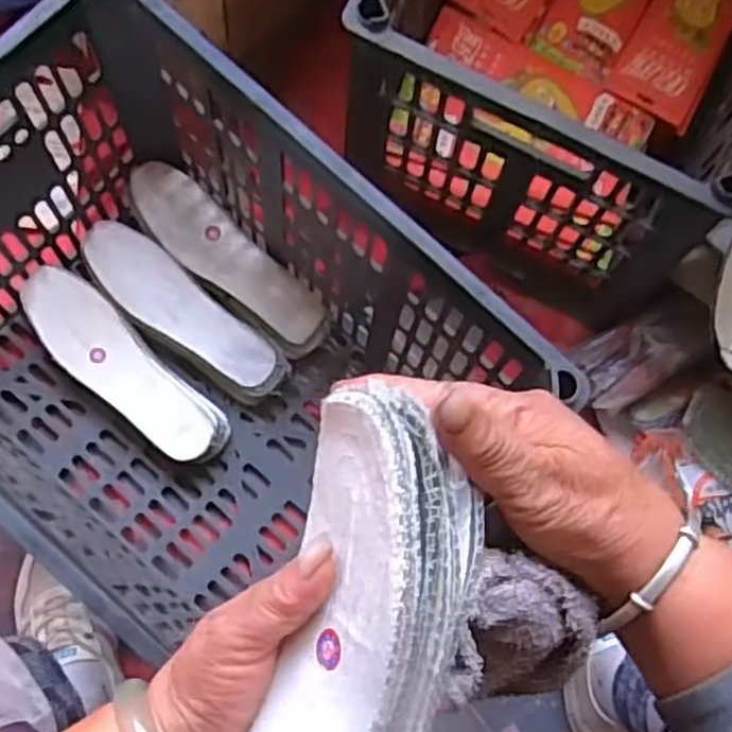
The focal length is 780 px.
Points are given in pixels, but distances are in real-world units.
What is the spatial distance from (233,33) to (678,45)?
46.9 centimetres

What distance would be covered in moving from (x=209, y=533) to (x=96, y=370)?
7.59 inches

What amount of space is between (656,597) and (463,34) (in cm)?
73.0

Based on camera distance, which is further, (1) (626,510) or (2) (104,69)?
(2) (104,69)

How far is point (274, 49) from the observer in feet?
2.82

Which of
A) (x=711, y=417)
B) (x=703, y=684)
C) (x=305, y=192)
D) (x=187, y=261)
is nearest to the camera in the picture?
(x=703, y=684)

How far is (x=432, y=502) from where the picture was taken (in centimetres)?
26.4

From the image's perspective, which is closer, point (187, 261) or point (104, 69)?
point (104, 69)

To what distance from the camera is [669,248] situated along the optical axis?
706mm

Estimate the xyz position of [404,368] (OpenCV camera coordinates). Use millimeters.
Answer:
(39, 8, 781)

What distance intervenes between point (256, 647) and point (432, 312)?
39.7 cm

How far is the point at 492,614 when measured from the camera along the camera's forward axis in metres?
0.28

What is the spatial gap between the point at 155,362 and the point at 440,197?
1.081ft

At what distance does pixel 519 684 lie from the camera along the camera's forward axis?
0.31 meters

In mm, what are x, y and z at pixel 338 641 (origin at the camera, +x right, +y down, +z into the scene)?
(-10, 105, 282)

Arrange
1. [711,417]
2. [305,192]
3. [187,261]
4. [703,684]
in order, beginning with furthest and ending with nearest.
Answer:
1. [187,261]
2. [711,417]
3. [305,192]
4. [703,684]

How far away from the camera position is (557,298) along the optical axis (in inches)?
34.20

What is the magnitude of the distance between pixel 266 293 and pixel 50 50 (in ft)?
0.89

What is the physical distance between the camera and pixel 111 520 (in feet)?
2.50

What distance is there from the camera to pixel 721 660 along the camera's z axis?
0.27 metres

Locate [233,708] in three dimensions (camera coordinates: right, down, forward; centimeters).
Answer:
(-5.2, 13.6, 29.2)

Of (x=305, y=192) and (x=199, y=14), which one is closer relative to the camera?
(x=305, y=192)

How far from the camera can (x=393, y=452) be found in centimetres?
26.5
